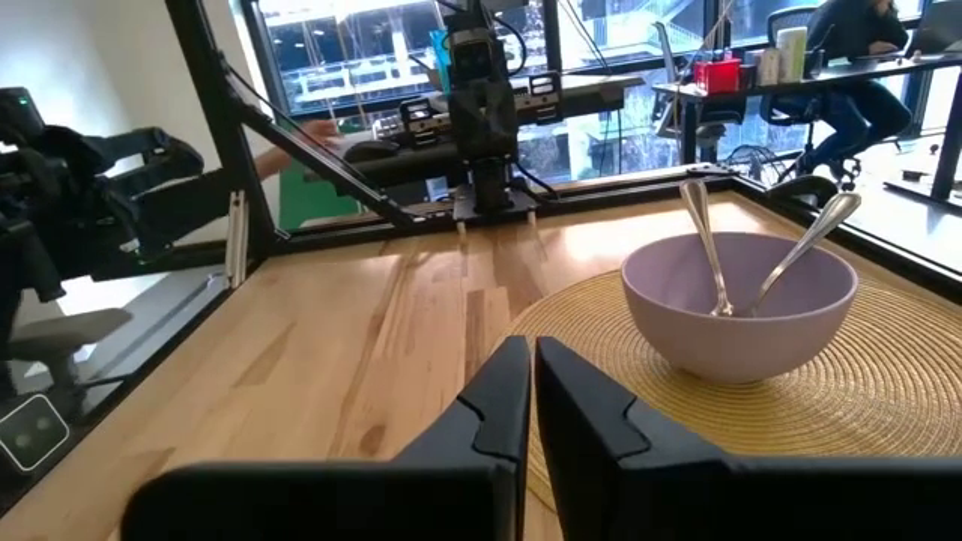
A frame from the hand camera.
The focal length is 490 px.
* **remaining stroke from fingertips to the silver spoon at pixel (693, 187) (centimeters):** 31.4
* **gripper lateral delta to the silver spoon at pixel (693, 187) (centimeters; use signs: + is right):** 16.0
